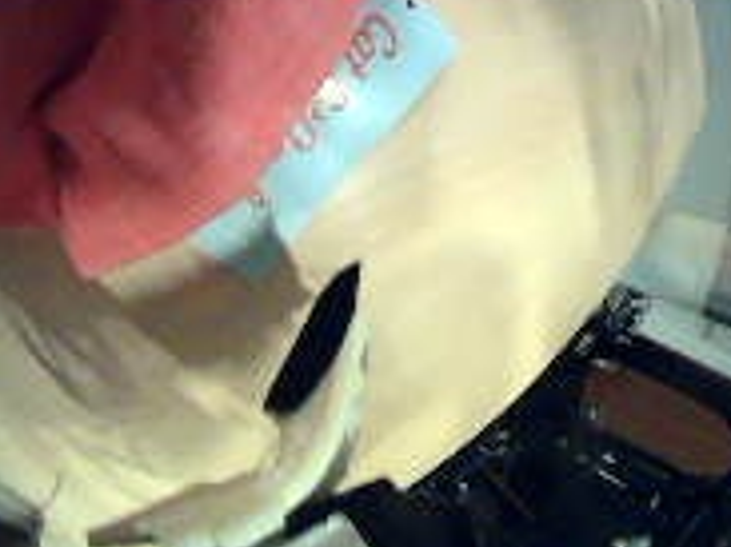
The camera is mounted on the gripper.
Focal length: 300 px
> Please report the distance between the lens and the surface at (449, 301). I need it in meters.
0.114 meters
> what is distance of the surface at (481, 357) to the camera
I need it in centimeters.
14.1 centimeters
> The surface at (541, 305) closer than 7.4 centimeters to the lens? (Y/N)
N
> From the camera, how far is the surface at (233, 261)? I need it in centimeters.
7.4 centimeters
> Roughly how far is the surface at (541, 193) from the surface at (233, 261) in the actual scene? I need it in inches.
4.7 inches
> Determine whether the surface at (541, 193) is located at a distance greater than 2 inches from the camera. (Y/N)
Y
